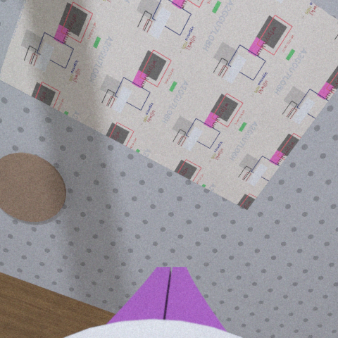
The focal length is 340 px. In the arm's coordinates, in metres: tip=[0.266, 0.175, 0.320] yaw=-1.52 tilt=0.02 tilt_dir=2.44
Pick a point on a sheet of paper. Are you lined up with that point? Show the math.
Sheet of paper: at (187, 78)
Where the gripper would land: (187, 127)
Gap right in the image ≈ 0.001 m
Gap up in the image ≈ 0.051 m
Image right, in the arm's axes = (cos(yaw), sin(yaw)) = (cos(-1.52), sin(-1.52)) = (0.051, -0.999)
Image up, in the arm's axes = (-sin(yaw), cos(yaw)) = (0.999, 0.051)
Move = gap right · image right + gap up · image up = 0.001 · (0.051, -0.999) + 0.051 · (0.999, 0.051) = (0.051, 0.002) m
Target = tip + move = (0.266, 0.175) + (0.051, 0.002) = (0.317, 0.177) m
Length of the move = √(0.051² + 0.002²) = 0.051 m
Lined up (within 0.02 m)? 0.051 ≥ 0.02, so no
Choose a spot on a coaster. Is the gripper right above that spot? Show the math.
Coaster: at (27, 186)
Where the gripper would land: (187, 127)
Gap right in the image ≈ -0.181 m
Gap up in the image ≈ -0.067 m
Image right, in the arm's axes = (cos(yaw), sin(yaw)) = (cos(-1.52), sin(-1.52)) = (0.051, -0.999)
Image up, in the arm's axes = (-sin(yaw), cos(yaw)) = (0.999, 0.051)
Move = gap right · image right + gap up · image up = -0.181 · (0.051, -0.999) + (-0.067) · (0.999, 0.051) = (-0.076, 0.177) m
Target = tip + move = (0.266, 0.175) + (-0.076, 0.177) = (0.190, 0.352) m
Length of the move = √((-0.076)² + 0.177²) = 0.193 m
Lined up (within 0.02 m)? 0.193 ≥ 0.02, so no
